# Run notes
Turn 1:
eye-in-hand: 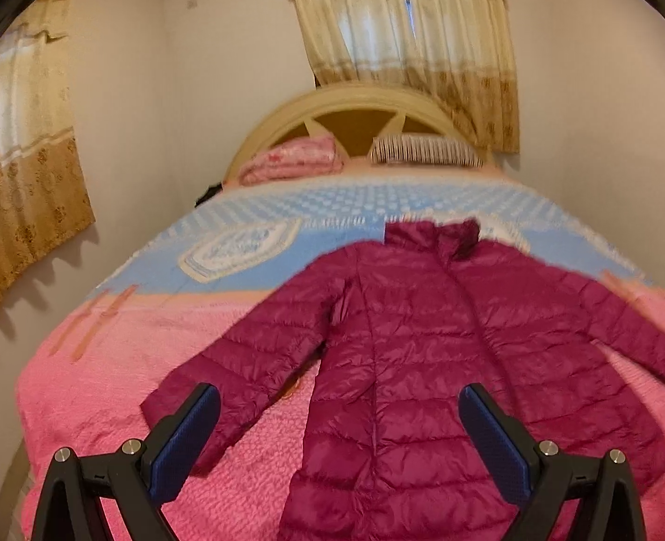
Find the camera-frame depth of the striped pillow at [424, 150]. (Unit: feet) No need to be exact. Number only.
5
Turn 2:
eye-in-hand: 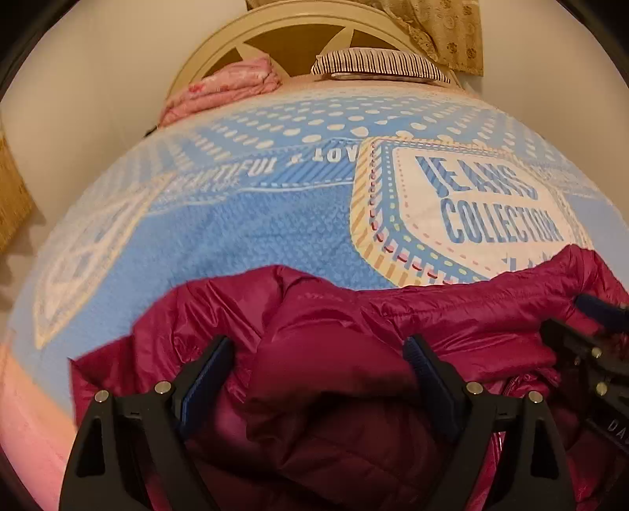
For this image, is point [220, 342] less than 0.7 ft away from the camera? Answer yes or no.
Yes
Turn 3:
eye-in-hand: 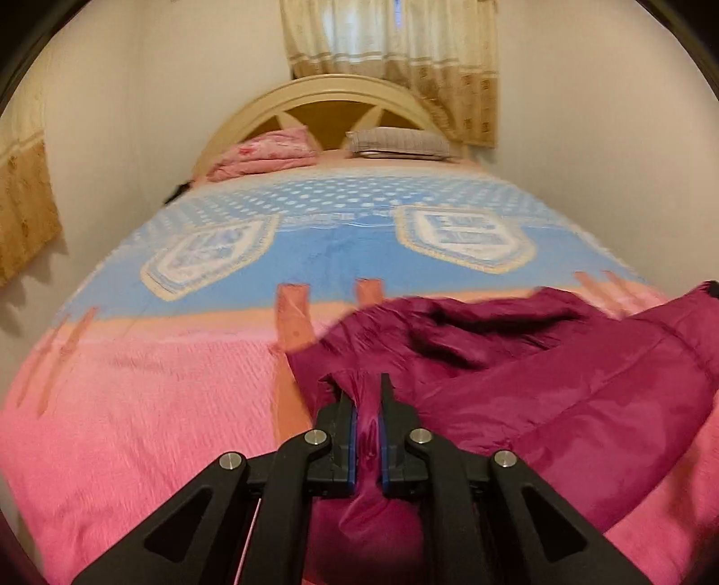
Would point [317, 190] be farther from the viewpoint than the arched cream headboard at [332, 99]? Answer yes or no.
No
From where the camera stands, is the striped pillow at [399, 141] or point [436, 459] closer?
point [436, 459]
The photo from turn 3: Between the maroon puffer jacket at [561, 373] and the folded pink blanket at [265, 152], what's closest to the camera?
maroon puffer jacket
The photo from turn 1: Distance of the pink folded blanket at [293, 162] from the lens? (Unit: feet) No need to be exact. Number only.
5
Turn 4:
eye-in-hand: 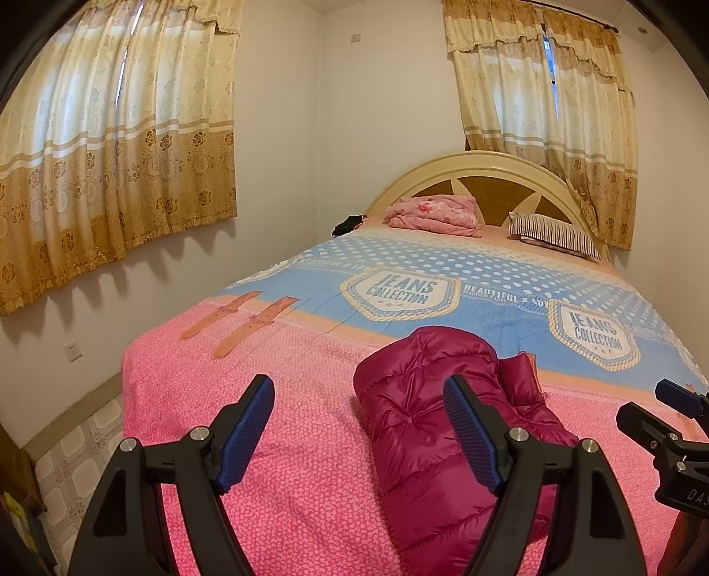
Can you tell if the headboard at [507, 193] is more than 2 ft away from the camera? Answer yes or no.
Yes
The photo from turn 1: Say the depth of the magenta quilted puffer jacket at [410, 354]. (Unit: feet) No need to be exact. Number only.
1
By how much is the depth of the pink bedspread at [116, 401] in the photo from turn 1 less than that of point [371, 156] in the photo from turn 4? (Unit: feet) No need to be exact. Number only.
5
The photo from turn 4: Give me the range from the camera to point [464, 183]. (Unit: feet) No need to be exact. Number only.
5
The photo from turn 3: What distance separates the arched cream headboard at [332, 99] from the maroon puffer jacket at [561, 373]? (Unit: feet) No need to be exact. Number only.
6
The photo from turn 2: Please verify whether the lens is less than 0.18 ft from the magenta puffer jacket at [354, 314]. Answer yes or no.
No
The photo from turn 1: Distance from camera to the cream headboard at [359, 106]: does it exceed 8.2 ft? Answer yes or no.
No
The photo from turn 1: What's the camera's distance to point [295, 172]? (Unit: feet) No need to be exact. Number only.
5
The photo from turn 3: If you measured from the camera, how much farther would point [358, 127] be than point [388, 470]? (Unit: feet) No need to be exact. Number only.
5
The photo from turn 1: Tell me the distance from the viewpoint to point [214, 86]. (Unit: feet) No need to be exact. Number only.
5
